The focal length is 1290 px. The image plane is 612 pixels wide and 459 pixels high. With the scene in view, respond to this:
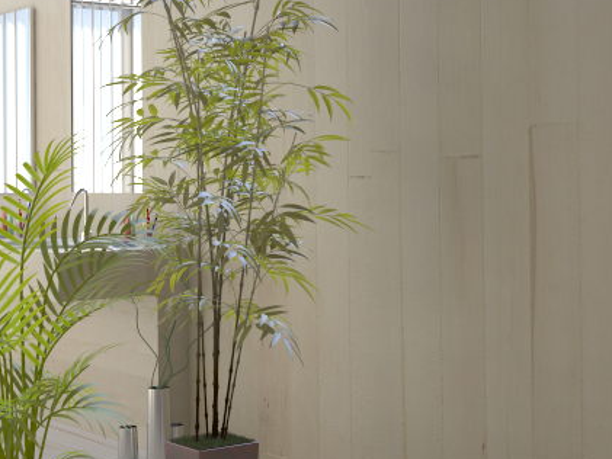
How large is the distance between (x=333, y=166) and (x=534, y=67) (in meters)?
0.95

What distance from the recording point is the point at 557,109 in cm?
338

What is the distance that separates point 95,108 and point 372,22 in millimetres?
1944

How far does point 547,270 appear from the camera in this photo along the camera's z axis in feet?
11.3

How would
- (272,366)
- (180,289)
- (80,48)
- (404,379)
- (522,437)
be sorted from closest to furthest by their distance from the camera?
1. (522,437)
2. (404,379)
3. (272,366)
4. (180,289)
5. (80,48)

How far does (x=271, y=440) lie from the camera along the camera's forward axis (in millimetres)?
4549

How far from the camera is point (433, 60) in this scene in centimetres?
378

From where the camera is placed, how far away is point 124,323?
5.13 m

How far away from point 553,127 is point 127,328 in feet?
7.49

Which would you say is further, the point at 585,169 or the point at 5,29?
the point at 5,29

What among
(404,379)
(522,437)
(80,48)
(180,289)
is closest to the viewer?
(522,437)

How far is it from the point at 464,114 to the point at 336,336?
94 cm

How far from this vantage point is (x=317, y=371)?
14.1 ft

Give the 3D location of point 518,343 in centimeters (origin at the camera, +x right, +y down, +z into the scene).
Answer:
(58, 31, 354)

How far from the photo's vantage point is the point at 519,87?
11.5 ft

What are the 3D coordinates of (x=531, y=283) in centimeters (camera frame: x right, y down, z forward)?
(61, 15, 349)

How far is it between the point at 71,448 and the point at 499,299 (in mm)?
2174

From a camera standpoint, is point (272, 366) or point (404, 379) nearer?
point (404, 379)

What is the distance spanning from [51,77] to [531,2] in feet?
10.1

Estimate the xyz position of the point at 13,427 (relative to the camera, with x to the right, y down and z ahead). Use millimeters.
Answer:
(-691, 469, 3137)

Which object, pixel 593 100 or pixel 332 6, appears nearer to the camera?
pixel 593 100

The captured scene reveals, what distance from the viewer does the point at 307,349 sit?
14.3 ft

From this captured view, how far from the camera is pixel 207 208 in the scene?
3757mm
